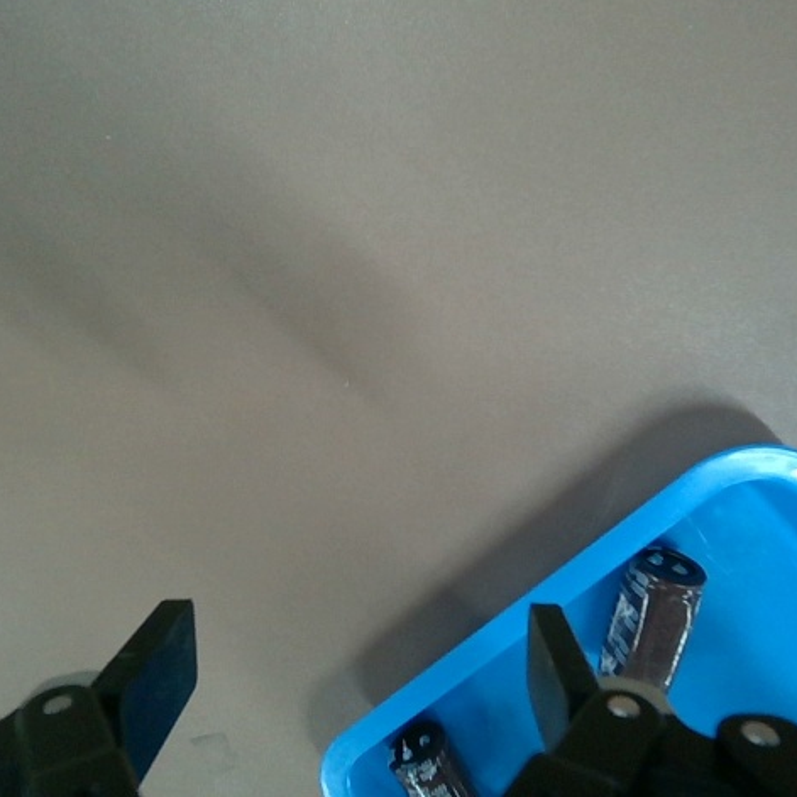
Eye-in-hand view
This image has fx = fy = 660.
1. Give the lateral move that would center the gripper on the capacitor at (657, 606).
1: right 11.0 centimeters
2: left 11.0 centimeters
1
2. What is the remaining forward travel for the fingers to reach the capacitor at (657, 606)?
1: 8.8 centimeters
2: 3.0 centimeters
3: 5.1 centimeters
1
